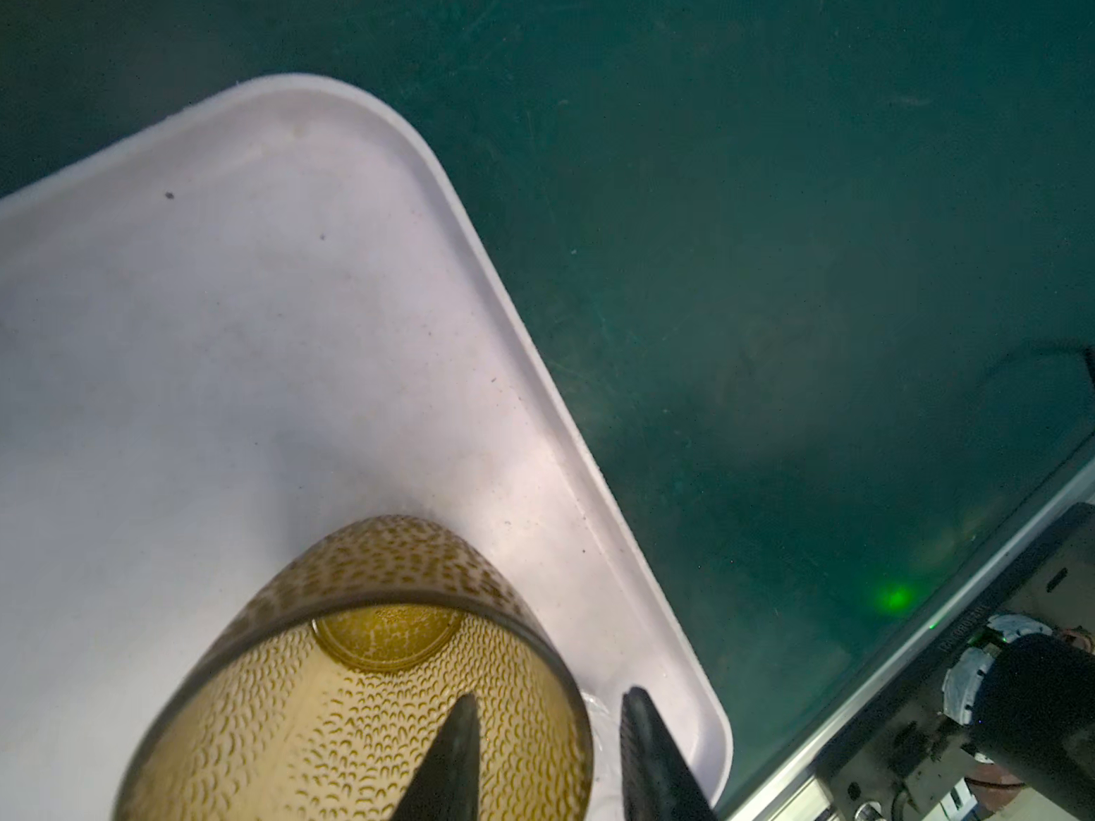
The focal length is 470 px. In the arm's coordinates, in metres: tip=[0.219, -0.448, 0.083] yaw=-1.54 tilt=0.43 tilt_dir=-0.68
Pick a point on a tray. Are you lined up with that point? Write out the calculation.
Tray: pixel (207, 352)
Going straight down, the gripper lands at: (484, 575)
Gap right in the image: about -0.073 m
Gap up in the image: about 0.068 m
Image right, in the arm's axes = (cos(yaw), sin(yaw)) = (cos(-1.54), sin(-1.54)) = (0.031, -1.000)
Image up, in the arm's axes = (-sin(yaw), cos(yaw)) = (1.000, 0.031)
Move = gap right * image right + gap up * image up = -0.073 * (0.031, -1.000) + 0.068 * (1.000, 0.031) = (0.066, 0.075) m
Goal = tip + move = (0.219, -0.448) + (0.066, 0.075) = (0.285, -0.373) m
Length of the move = sqrt(0.066^2 + 0.075^2) = 0.100 m
Lined up (within 0.02 m)? 0.100 >= 0.02, so no
